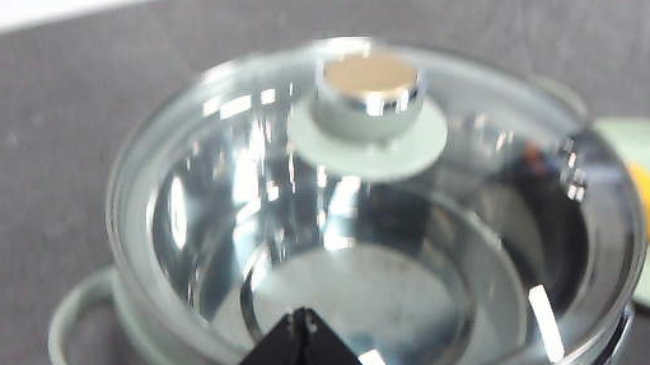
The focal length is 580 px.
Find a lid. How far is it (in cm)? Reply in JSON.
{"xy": [372, 227], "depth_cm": 38.2}
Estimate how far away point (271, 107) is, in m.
0.35
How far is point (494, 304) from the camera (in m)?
0.33
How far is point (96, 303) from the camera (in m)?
0.26
